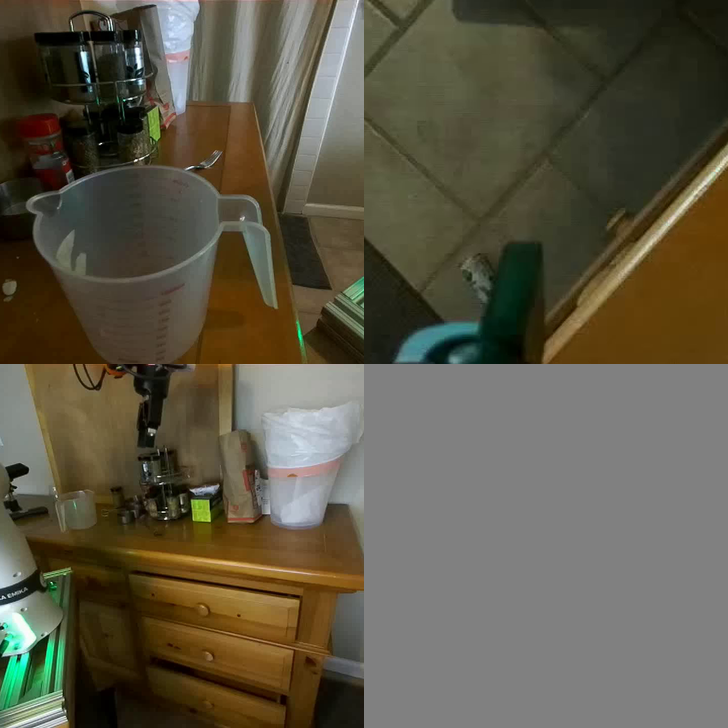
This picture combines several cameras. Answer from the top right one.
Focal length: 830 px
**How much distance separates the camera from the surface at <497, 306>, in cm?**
I'd say 13.2 cm.

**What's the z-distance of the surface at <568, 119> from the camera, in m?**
Close to 1.420 m.

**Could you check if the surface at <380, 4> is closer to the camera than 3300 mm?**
yes

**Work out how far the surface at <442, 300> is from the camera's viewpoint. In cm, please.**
Maybe 147.7 cm.

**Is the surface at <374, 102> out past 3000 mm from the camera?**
no

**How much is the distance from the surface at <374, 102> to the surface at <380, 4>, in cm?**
I'd say 16.9 cm.

